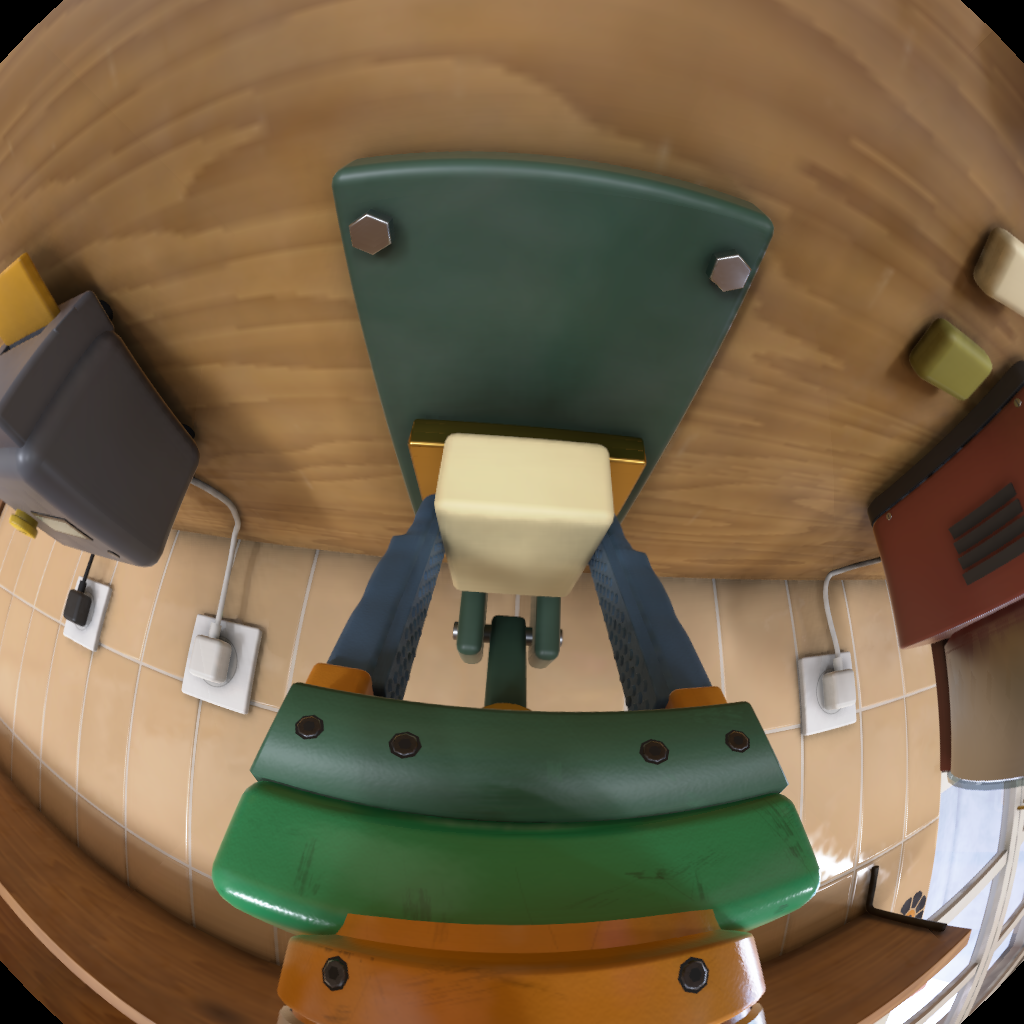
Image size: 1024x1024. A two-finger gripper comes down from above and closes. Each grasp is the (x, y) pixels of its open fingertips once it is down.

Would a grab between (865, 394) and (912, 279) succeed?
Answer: No

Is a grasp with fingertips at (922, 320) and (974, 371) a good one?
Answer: Yes

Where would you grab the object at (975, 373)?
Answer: [[920, 387], [974, 315]]

